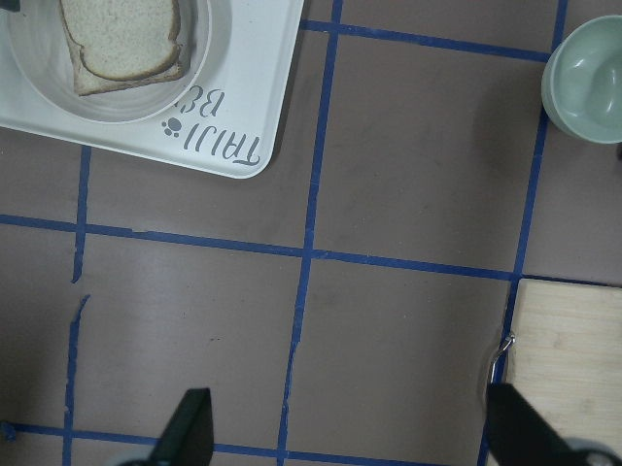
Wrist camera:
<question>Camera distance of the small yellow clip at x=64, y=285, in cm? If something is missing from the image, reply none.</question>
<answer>none</answer>
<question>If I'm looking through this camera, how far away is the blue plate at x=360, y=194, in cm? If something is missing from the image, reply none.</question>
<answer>none</answer>
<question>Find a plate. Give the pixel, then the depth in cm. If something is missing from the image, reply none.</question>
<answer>x=29, y=78, 46.3 cm</answer>
